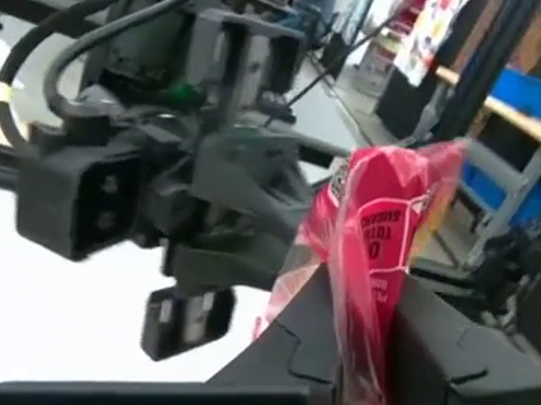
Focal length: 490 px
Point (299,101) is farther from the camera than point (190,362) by 71 centimeters.
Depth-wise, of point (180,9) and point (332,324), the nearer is point (332,324).
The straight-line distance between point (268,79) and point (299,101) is 95 centimeters.
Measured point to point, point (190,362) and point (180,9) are 33 centimeters apart.
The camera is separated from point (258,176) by 21 centimeters.
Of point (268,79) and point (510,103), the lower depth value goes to point (268,79).
